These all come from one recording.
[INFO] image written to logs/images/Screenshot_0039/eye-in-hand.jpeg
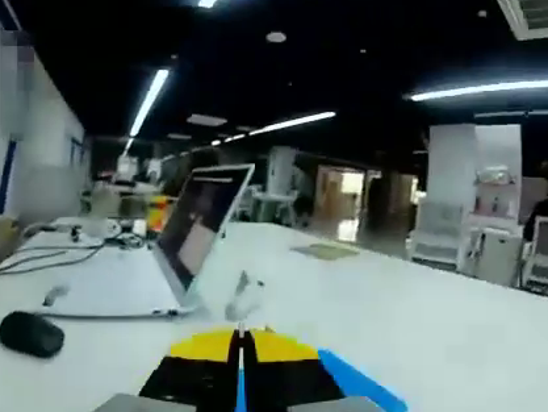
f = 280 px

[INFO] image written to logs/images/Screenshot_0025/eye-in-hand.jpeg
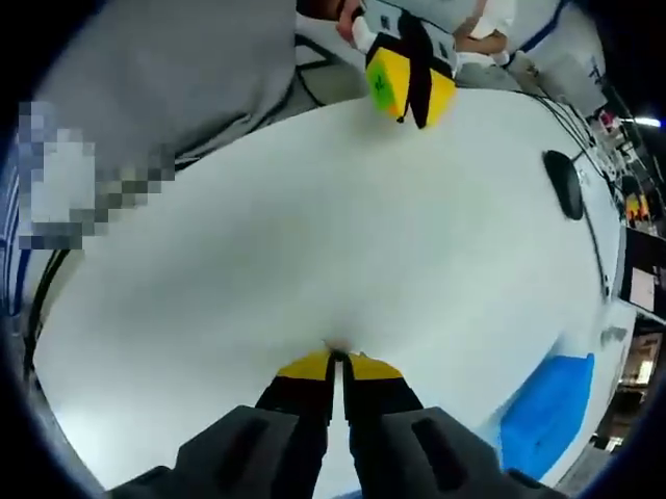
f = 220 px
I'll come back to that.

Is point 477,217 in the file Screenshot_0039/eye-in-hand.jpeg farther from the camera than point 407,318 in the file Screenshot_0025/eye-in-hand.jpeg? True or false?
True

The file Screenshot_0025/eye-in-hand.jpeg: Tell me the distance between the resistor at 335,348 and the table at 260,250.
2.9 inches

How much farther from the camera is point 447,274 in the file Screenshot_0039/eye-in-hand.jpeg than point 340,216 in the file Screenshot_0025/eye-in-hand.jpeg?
24.1 inches

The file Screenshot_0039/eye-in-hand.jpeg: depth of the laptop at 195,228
19.7 inches

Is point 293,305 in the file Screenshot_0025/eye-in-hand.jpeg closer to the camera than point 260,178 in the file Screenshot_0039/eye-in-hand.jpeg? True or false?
True

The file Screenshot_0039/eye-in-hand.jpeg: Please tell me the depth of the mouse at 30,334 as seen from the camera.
7.9 inches

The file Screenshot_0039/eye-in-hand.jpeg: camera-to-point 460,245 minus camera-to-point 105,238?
46.6 inches

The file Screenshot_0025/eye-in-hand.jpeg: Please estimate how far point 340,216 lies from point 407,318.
3.0 inches

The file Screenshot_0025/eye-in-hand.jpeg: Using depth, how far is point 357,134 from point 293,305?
5.1 inches

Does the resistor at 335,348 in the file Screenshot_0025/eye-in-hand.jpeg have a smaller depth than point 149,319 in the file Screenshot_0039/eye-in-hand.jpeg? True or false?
True

